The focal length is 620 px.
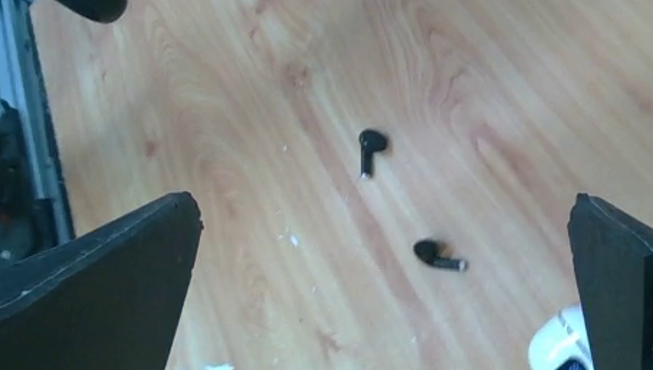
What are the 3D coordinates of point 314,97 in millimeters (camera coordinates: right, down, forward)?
(-8, -65, 456)

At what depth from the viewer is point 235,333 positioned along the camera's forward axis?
454mm

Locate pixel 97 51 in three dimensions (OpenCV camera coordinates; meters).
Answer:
(-0.238, -0.141, 0.669)

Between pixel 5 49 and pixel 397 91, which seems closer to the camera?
pixel 397 91

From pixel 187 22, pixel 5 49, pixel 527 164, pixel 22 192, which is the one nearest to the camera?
pixel 527 164

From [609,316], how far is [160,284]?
0.090 meters

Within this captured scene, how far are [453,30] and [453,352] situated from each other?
0.199m

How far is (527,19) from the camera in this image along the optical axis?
358mm

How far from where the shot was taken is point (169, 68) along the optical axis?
580mm

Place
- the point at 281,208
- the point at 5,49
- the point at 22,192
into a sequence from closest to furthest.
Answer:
the point at 281,208
the point at 22,192
the point at 5,49

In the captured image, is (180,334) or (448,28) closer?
(448,28)

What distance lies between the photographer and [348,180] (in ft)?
1.375

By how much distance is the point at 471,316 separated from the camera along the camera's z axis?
34.4 centimetres

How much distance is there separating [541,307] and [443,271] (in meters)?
0.062

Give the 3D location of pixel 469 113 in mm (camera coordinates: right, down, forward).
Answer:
(88, -44, 371)

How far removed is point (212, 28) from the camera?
1.818 ft

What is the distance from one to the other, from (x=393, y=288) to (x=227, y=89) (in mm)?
233

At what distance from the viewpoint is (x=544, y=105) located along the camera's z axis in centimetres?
34.0

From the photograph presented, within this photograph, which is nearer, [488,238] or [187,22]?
[488,238]

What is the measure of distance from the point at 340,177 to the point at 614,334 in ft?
1.043

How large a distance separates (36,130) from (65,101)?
5.1cm

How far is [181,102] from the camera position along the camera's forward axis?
555 mm

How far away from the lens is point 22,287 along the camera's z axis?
97 mm
